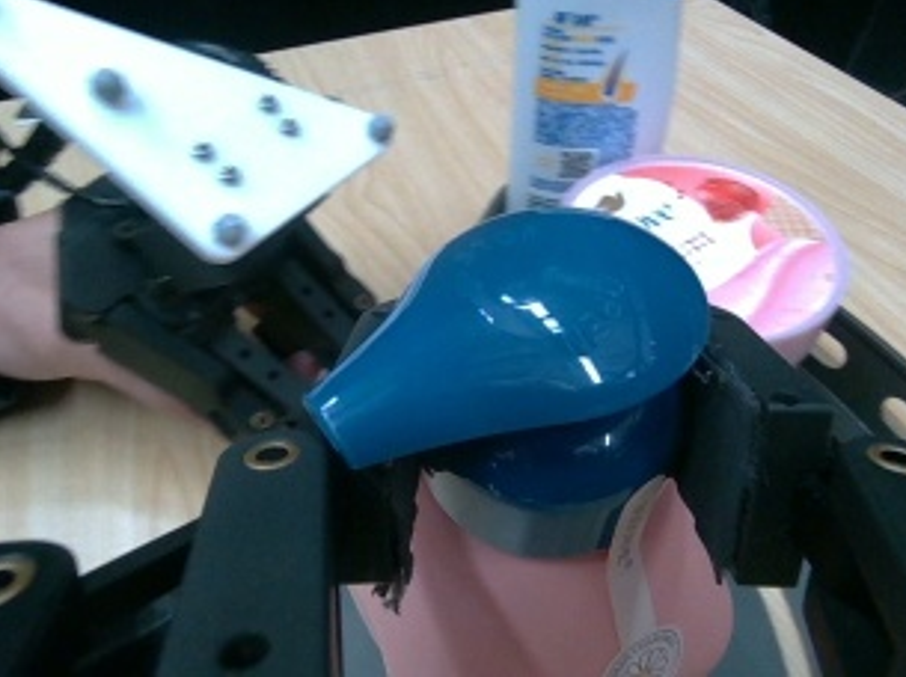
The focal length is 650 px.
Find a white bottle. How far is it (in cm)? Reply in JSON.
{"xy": [598, 10], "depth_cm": 20.4}
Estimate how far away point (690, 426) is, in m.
0.090
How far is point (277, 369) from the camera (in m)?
0.190
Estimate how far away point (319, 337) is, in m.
0.206
